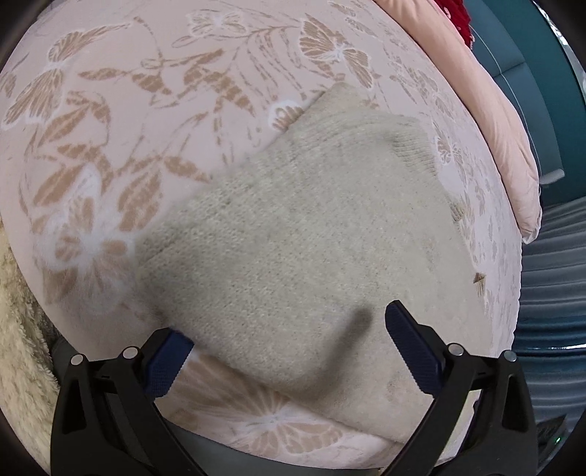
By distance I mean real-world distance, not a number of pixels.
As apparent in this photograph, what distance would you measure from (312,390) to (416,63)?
0.646 m

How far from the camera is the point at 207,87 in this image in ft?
0.402

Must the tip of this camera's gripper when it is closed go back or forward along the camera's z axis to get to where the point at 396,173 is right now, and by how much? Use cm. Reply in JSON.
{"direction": "forward", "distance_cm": 3.3}

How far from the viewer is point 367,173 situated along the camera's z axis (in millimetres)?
141

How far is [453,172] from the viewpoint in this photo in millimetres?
304

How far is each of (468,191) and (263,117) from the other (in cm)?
41.8

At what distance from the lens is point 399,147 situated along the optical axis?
17.0 centimetres

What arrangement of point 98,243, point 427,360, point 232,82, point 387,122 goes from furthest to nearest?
point 387,122 > point 232,82 > point 98,243 > point 427,360

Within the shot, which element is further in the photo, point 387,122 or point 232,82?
point 387,122

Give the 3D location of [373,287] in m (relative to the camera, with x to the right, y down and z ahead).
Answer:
(0.049, 0.030, 0.127)

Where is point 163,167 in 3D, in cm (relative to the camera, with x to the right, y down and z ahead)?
(-7.1, -3.9, 10.6)

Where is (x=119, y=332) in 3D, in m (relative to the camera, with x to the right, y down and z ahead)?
(-0.093, 0.051, 0.086)

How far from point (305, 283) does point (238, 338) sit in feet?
0.129

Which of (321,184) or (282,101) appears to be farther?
(282,101)

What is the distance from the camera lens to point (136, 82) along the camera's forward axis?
96 mm

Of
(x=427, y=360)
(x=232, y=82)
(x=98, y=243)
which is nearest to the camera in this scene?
(x=427, y=360)

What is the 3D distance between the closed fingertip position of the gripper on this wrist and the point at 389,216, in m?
0.086

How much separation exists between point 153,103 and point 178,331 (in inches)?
5.25

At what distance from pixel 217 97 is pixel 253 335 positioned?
0.479 ft

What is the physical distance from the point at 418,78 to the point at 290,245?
1.628ft

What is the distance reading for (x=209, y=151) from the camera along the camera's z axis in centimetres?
12.0

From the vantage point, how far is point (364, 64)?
0.231 metres

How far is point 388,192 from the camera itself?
0.152 m

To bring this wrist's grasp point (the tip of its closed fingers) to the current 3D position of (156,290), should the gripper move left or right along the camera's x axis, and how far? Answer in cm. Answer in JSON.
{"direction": "left", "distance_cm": 5.0}

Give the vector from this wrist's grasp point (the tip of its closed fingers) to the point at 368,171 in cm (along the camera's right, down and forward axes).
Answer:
(5.2, -8.0, 1.2)

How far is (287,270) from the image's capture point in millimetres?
99

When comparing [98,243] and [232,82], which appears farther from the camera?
[232,82]
